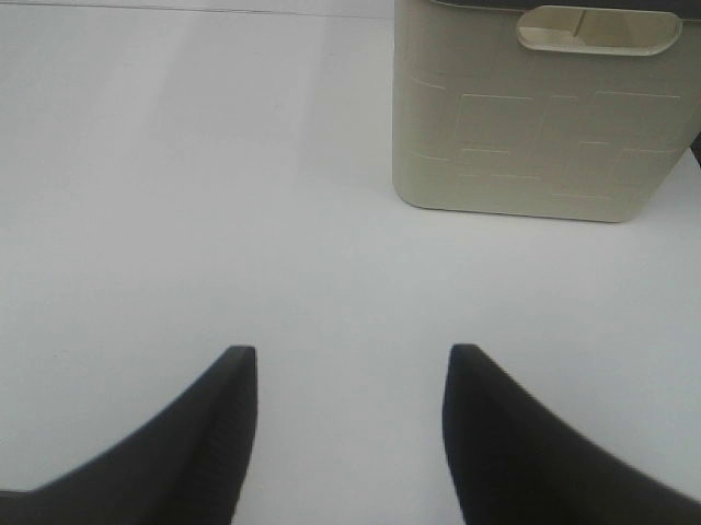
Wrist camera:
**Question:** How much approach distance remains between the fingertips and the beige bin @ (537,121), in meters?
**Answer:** 0.254m

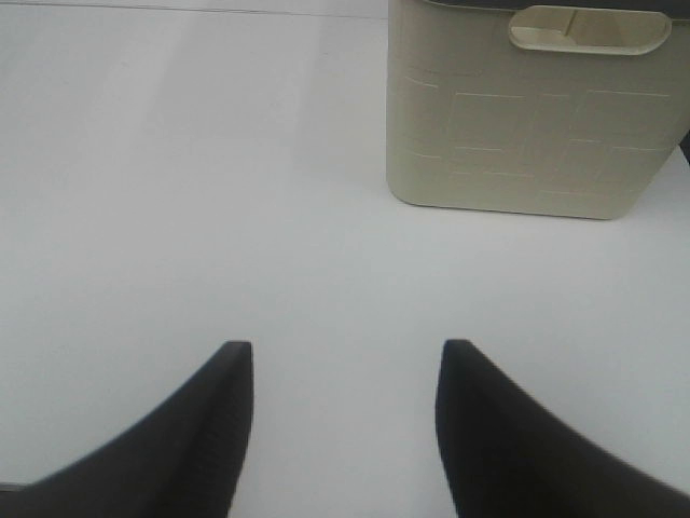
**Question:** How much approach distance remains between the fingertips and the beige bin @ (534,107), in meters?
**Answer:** 0.248m

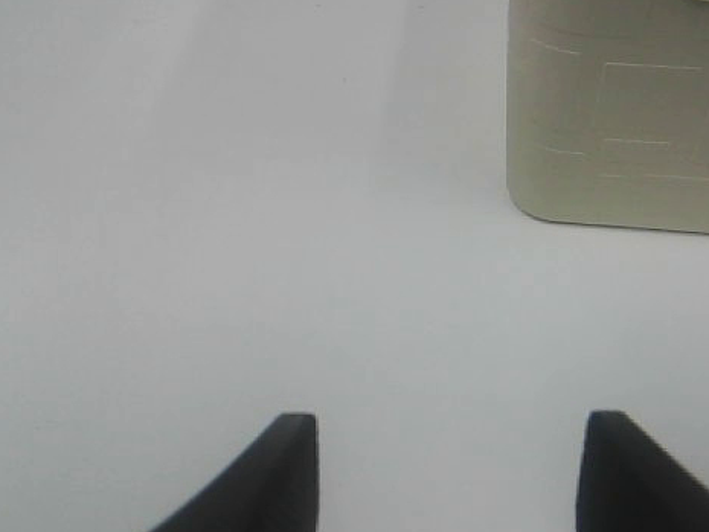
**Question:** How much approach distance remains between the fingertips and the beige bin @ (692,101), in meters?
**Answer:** 0.255m

